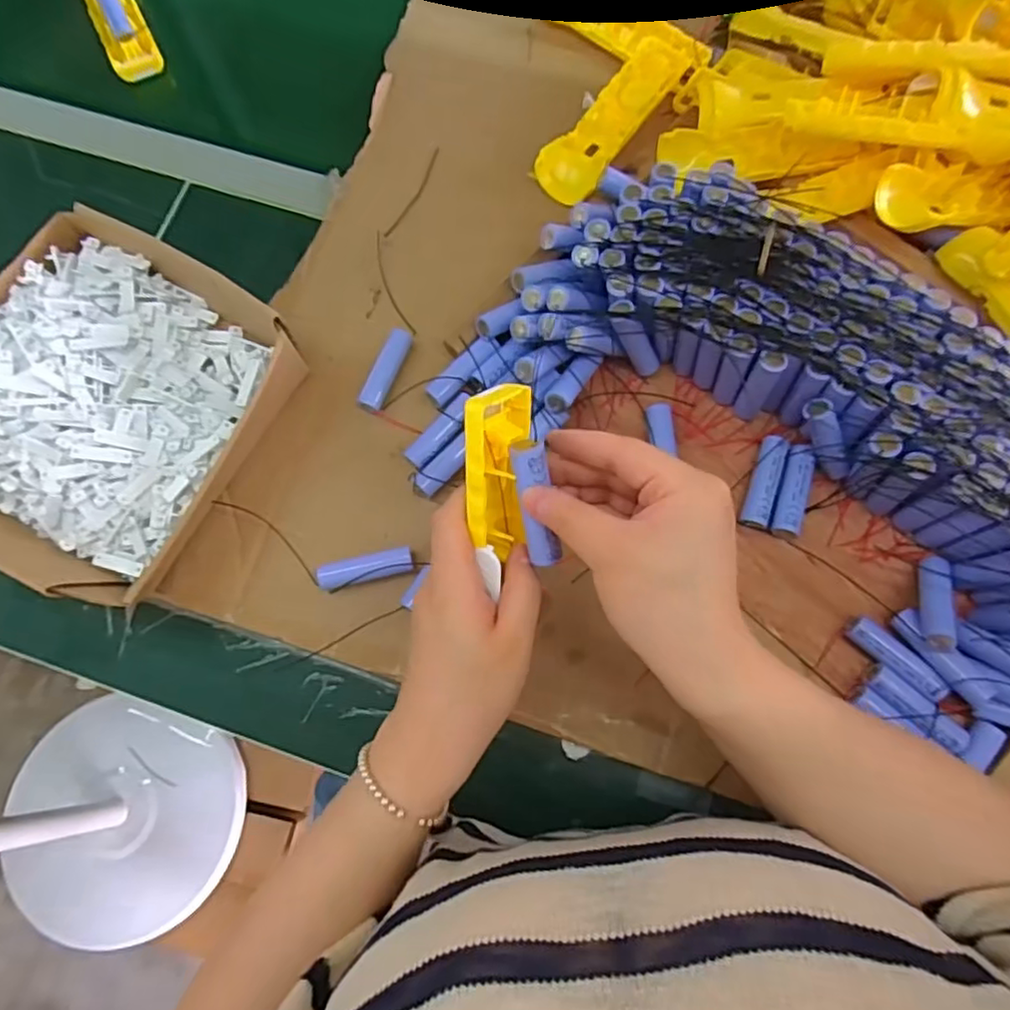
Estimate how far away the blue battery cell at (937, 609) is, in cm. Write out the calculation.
Edge pixels: (931, 555), (941, 651)
Physical size ≈ 6.2 cm
Size in pixels = √((941 - 931)² + (651 - 555)²) = 97 px
Focal length ≈ 640 px
Depth = focal length × physical size / size in pixels = 640 × 6.2 / 97 = 40.9 cm
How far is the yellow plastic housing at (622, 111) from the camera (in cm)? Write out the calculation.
Edge pixels: (681, 49), (548, 195)
Physical size ≈ 16.6 cm
Size in pixels = √((681 - 548)² + (195 - 49)²) = 197 px
Depth = focal length × physical size / size in pixels = 640 × 16.6 / 197 = 53.9 cm
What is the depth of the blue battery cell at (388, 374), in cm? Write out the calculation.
Edge pixels: (405, 329), (366, 409)
Physical size ≈ 6.7 cm
Size in pixels = √((405 - 366)² + (409 - 329)²) = 89 px
Depth = focal length × physical size / size in pixels = 640 × 6.7 / 89 = 48.2 cm
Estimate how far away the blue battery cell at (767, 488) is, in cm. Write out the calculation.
Edge pixels: (778, 435), (751, 527)
Physical size ≈ 6.7 cm
Size in pixels = √((778 - 751)² + (527 - 435)²) = 96 px
Depth = focal length × physical size / size in pixels = 640 × 6.7 / 96 = 44.7 cm
